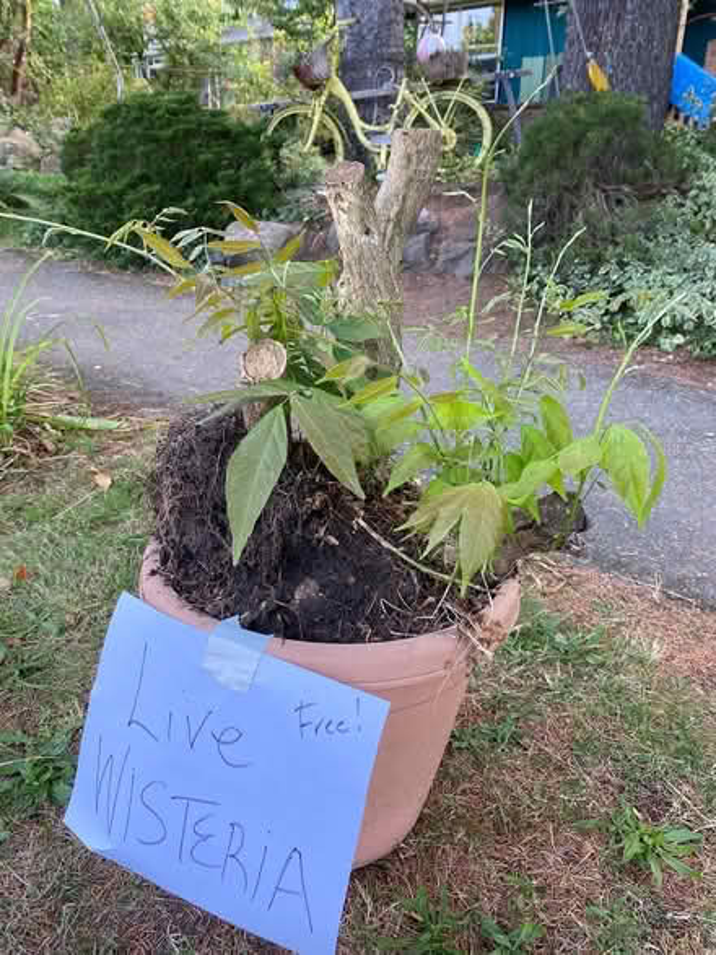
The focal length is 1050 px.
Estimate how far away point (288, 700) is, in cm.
96.1
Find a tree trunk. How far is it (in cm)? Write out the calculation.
Position in the image: (381, 230)
Endpoints: (366, 352), (397, 130)
Span in the image = √((397 − 366)² + (352 − 130)²) = 224 px
Physical span ≈ 23.5 cm
Distance = focal length × physical span ÷ span in the image = 1050 × 23.5 ÷ 224 = 110.2 cm
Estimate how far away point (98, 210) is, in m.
4.206
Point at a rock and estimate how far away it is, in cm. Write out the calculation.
Position in the image: (264, 236)
Endpoints: (225, 256), (300, 226)
Span in the image = √((300 − 225)² + (256 − 226)²) = 81 px
Physical span ≈ 31.1 cm
Distance = focal length × physical span ÷ span in the image = 1050 × 31.1 ÷ 81 = 403.1 cm
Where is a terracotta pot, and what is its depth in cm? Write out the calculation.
Position in the image: (394, 680)
Endpoints: (147, 550), (446, 742)
Span in the image = √((446 − 147)² + (742 − 550)²) = 355 px
Physical span ≈ 36.0 cm
Distance = focal length × physical span ÷ span in the image = 1050 × 36.0 ÷ 355 = 106.5 cm
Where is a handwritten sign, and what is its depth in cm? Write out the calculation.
Position in the image: (225, 773)
Endpoints: (108, 633), (342, 910)
Span in the image = √((342 − 108)² + (910 − 633)²) = 363 px
Physical span ≈ 34.0 cm
Distance = focal length × physical span ÷ span in the image = 1050 × 34.0 ÷ 363 = 98.3 cm
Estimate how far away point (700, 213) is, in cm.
336.5
